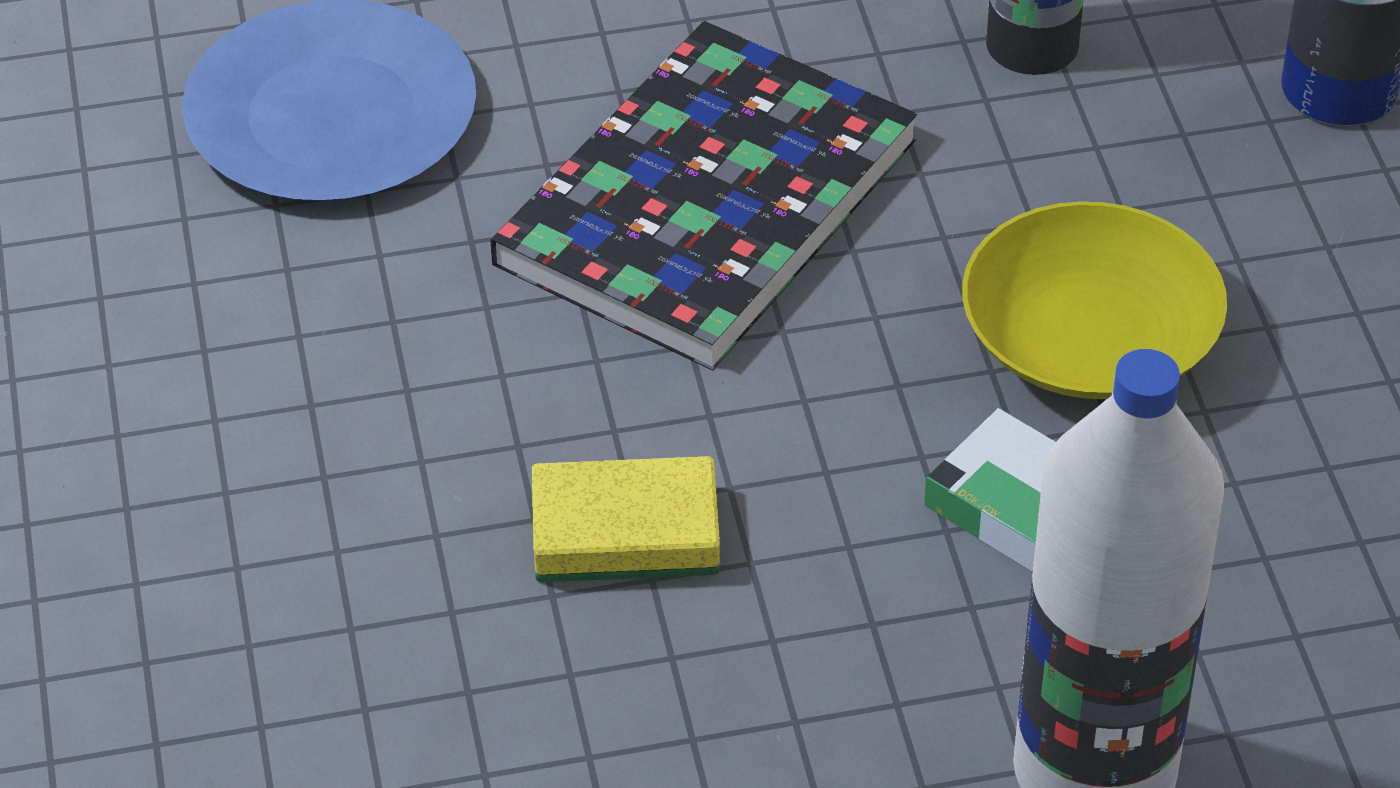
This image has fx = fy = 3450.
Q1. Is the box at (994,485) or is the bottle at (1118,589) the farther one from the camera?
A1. box

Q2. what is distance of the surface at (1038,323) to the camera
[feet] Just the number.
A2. 6.8

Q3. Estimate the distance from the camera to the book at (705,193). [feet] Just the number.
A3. 6.9

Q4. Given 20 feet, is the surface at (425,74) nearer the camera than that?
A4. yes

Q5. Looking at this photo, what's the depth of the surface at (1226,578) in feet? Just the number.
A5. 6.4

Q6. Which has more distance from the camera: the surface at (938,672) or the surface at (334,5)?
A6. surface at (334,5)

